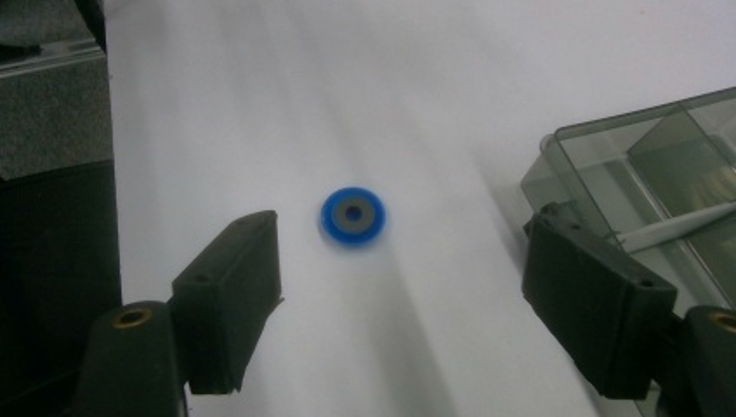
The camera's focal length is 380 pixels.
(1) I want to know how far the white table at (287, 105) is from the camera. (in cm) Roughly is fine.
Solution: 21 centimeters
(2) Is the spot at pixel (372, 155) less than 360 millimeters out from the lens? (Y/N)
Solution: Y
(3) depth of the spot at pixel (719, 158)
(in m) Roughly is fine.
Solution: 0.15 meters
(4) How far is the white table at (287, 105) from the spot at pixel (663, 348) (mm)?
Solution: 190 millimeters
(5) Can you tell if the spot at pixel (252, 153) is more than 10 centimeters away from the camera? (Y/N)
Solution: Y
